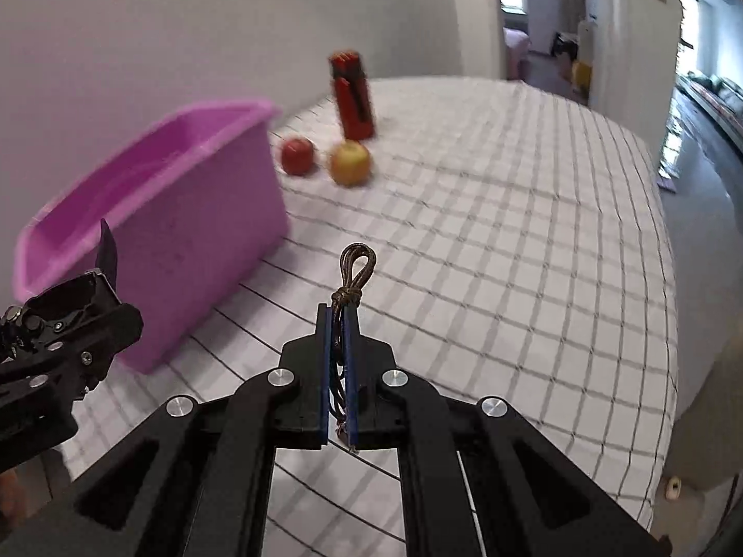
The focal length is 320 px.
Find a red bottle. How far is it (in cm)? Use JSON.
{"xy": [351, 93], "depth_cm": 56.7}
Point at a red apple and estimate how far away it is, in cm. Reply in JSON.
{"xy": [296, 149], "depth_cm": 54.2}
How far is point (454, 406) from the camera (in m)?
0.07
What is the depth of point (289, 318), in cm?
35.1
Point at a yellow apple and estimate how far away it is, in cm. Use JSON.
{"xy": [348, 159], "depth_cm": 48.7}
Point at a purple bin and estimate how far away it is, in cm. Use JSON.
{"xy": [190, 201], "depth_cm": 30.0}
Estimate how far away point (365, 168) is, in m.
0.50
